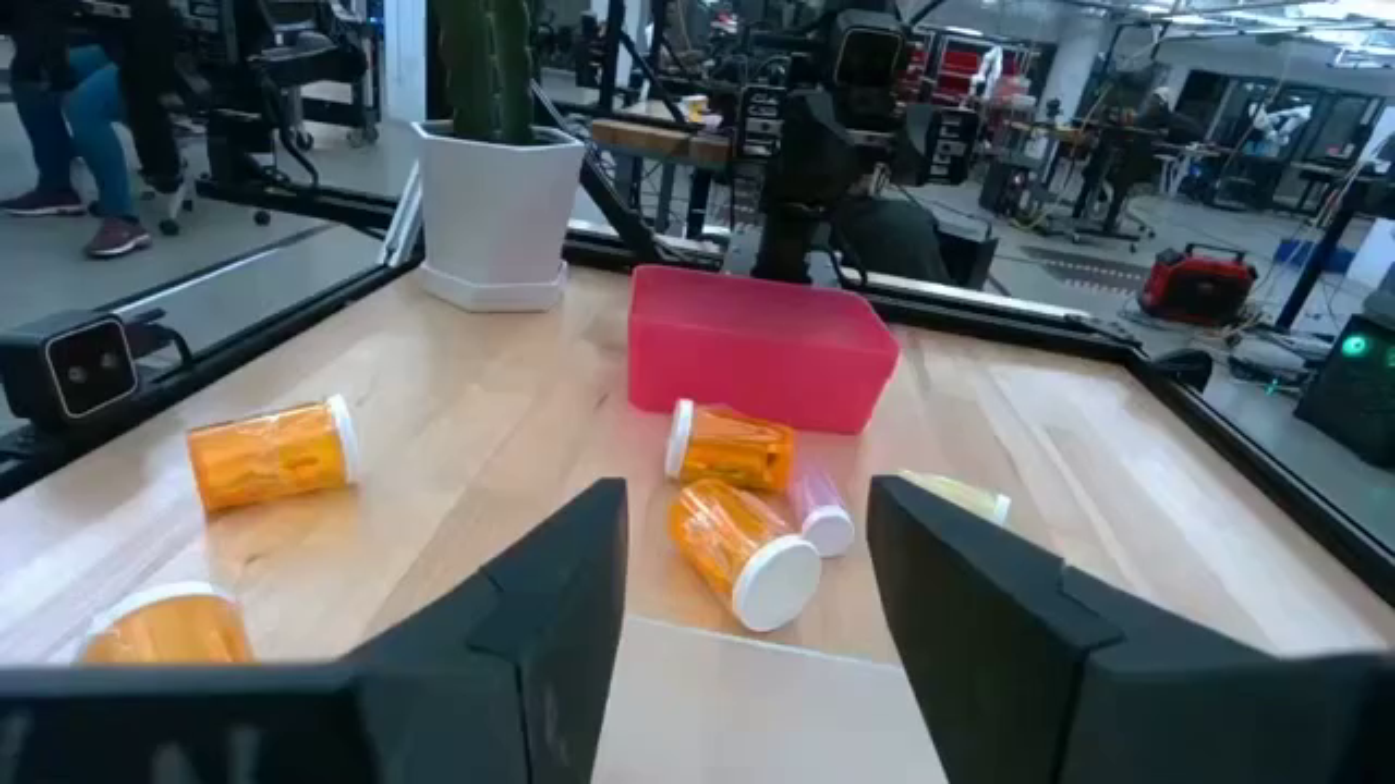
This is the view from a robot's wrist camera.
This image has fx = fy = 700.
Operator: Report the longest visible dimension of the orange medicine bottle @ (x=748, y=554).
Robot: around 7.8 centimetres
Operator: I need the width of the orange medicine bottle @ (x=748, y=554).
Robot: That'd be about 4.3 centimetres.
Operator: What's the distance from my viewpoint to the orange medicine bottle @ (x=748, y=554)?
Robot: Maybe 29.8 centimetres.
